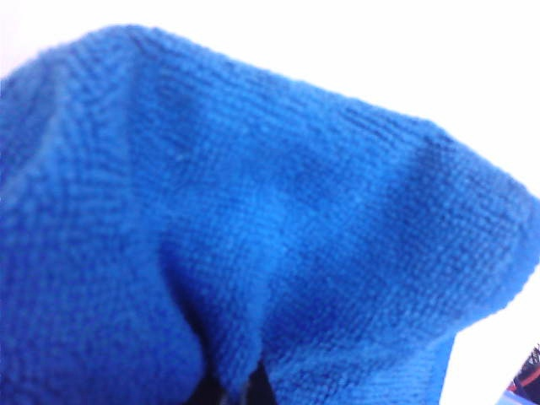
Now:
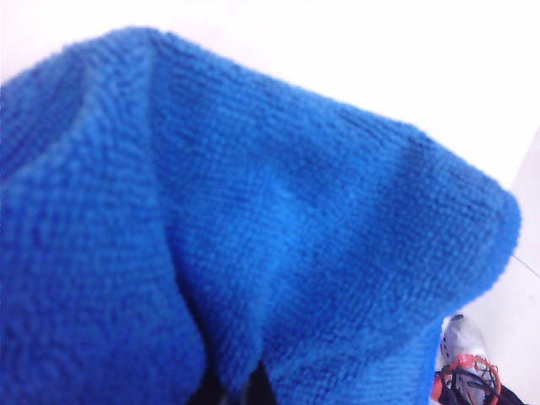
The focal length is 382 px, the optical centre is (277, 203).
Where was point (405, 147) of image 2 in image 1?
moved
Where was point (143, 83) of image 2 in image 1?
moved
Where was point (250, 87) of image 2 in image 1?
moved
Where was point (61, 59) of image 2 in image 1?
moved
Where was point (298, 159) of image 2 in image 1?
moved
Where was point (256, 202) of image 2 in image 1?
moved
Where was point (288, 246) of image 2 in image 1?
moved
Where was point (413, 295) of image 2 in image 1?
moved
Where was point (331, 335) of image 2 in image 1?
moved
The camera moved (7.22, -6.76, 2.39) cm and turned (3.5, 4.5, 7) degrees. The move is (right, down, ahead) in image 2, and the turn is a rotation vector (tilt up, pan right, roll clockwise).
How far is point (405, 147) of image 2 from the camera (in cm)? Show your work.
Match in image 1: it moved, so can't triangulate
Estimated depth: about 8.7 cm
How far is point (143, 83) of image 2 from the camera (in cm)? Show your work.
Match in image 1: it moved, so can't triangulate
Estimated depth: about 6.8 cm
